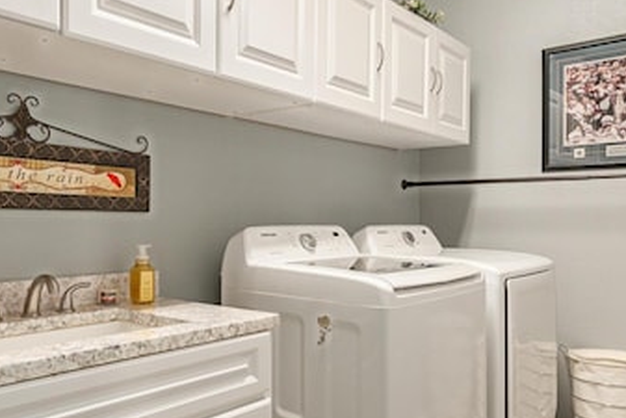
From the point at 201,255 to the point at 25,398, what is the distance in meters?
1.12

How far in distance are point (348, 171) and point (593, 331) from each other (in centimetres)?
150

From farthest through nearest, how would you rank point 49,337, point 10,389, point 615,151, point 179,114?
point 615,151 → point 179,114 → point 49,337 → point 10,389

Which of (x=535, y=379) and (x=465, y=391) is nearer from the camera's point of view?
(x=465, y=391)

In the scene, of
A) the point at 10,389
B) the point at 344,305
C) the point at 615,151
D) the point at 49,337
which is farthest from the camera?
the point at 615,151

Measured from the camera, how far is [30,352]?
40.2 inches

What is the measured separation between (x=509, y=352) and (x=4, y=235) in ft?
6.02

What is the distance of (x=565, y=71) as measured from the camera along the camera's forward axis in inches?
120

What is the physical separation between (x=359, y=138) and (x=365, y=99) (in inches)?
23.5

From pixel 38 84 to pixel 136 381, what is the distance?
95cm

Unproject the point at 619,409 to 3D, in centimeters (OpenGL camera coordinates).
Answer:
(135, -90, -260)

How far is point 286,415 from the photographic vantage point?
180cm

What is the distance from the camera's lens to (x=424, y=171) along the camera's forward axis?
138 inches

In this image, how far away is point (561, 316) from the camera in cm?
307

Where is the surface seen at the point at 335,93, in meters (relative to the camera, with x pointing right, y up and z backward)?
(0.07, 0.42, -2.05)

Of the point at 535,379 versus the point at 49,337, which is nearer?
the point at 49,337

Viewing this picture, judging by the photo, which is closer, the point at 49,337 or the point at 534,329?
the point at 49,337

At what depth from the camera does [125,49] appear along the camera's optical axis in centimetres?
133

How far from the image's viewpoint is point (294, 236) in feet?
6.99

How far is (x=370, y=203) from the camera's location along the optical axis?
3050 millimetres

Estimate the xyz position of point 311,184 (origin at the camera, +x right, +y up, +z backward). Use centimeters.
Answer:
(-2, 11, -260)

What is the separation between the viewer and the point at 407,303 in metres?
1.64

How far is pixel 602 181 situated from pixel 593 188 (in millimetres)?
54
